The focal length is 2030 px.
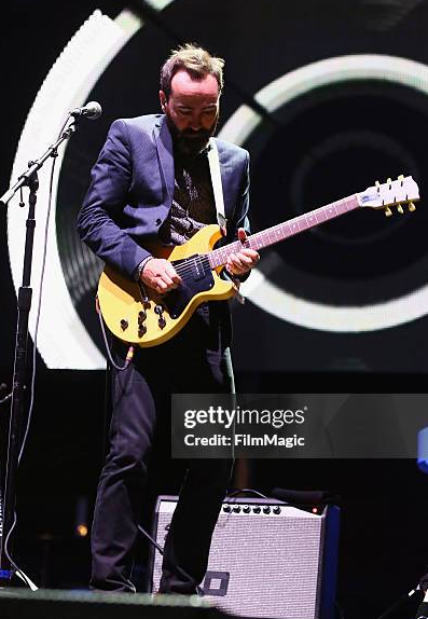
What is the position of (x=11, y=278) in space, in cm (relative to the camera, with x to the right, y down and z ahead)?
(-97, -15, 971)

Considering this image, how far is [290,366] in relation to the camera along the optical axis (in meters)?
9.20

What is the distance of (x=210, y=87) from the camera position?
6354 mm

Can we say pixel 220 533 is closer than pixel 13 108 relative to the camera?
Yes

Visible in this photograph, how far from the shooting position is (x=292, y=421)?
908 centimetres

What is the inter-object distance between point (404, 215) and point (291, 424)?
1161 mm

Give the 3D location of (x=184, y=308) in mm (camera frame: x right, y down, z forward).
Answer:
(-88, -2, 6184)

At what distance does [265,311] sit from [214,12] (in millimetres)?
1451

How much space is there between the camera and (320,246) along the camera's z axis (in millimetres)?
9501

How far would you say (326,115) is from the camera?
9620mm

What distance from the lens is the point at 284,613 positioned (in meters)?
7.45

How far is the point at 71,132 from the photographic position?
284 inches

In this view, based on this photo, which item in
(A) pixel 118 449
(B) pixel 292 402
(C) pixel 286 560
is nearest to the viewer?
(A) pixel 118 449

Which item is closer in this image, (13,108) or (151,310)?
(151,310)

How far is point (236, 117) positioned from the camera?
9597mm

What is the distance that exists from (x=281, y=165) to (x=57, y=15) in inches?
53.5

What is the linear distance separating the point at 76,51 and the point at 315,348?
1.90 metres

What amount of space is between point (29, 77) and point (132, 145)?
3465 millimetres

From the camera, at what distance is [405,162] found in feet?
30.9

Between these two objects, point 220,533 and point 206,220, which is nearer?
point 206,220

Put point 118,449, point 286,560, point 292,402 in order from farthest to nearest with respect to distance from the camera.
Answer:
point 292,402
point 286,560
point 118,449

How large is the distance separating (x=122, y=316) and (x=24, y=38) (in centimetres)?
397

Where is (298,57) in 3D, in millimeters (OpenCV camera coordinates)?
(396, -1186, 9590)
